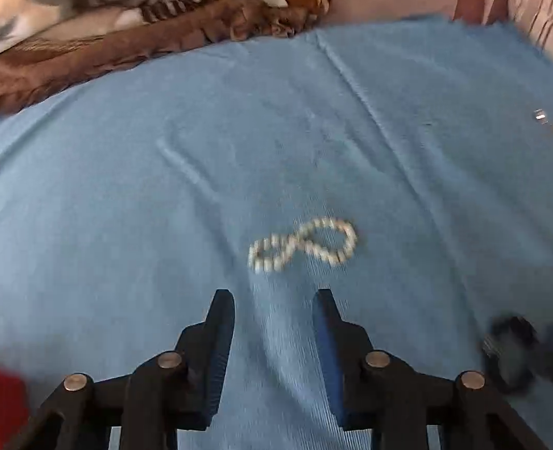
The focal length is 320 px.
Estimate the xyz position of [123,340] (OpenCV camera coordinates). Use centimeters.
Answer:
(-9.4, 7.2, 17.1)

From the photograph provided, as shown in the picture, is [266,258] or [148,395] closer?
[148,395]

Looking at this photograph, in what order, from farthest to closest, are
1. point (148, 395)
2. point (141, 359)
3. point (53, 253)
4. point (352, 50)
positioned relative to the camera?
point (352, 50) → point (53, 253) → point (141, 359) → point (148, 395)

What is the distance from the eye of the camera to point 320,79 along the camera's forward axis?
0.294 meters

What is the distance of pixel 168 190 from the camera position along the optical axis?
227 millimetres

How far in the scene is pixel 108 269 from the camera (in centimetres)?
19.5

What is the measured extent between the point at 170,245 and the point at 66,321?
0.304 ft

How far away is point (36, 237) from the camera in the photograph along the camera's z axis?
0.673ft

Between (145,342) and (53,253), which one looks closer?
(145,342)

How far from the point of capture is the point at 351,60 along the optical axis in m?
0.315

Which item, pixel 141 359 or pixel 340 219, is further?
pixel 340 219

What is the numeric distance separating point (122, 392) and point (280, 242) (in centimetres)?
14.8

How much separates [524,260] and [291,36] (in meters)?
0.355

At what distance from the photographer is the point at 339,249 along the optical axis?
0.667ft

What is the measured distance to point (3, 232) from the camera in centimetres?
20.6

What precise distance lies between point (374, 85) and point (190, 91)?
0.186 metres

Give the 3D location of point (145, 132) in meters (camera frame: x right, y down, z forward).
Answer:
(-0.117, -0.082, 0.260)

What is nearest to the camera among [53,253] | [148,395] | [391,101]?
[148,395]

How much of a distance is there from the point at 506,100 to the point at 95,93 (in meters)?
0.487

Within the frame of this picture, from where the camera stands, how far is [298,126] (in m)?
0.259

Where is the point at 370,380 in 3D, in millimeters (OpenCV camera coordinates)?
(24, 40, 72)

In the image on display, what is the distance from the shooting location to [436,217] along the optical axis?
0.703ft

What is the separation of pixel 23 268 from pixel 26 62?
0.909 feet
